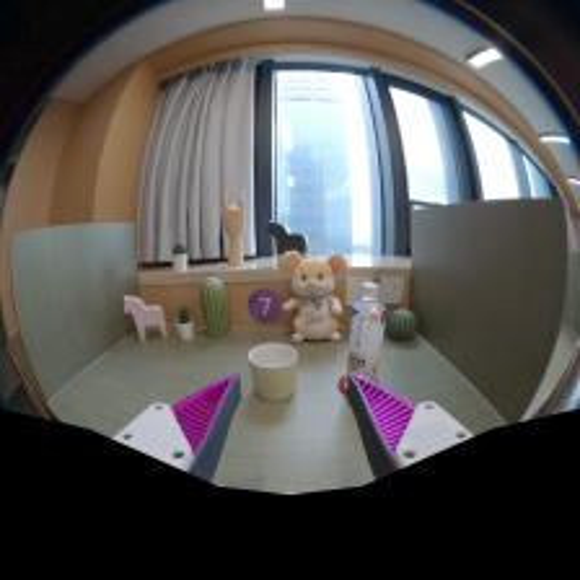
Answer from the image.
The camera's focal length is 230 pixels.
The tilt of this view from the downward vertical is 76°.
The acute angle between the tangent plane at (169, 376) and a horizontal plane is 0°.
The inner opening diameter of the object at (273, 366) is 8.5 centimeters.
